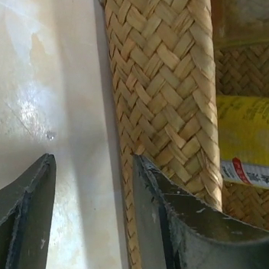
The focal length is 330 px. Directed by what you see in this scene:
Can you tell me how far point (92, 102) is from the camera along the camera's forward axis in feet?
0.54

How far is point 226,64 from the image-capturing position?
211mm

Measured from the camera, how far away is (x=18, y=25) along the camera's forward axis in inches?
5.30

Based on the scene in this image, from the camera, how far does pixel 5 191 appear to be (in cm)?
9.6

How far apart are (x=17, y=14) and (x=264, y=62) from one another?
0.14 m

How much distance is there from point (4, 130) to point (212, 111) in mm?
85

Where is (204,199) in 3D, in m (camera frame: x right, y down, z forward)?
(0.027, 0.026, 0.138)

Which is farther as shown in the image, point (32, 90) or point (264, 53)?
point (264, 53)

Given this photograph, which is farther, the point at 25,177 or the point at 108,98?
the point at 108,98

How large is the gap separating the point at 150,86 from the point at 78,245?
8.8cm

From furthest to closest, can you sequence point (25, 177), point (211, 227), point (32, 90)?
point (32, 90) → point (25, 177) → point (211, 227)

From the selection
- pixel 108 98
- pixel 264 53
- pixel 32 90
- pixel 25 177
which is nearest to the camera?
pixel 25 177

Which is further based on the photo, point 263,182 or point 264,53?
point 264,53

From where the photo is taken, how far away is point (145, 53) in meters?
0.15

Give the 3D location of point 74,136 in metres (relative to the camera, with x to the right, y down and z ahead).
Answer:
(-0.030, 0.001, 0.159)

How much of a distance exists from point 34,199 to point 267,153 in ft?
0.31

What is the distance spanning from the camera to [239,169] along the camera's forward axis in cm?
15.2

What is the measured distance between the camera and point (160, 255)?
0.09m

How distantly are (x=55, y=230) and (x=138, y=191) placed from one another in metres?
0.06

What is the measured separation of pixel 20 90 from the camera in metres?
0.14

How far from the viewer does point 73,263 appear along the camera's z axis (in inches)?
6.57

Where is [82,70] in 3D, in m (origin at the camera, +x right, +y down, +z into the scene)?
(-0.026, -0.031, 0.158)

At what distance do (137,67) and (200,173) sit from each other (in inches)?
2.17
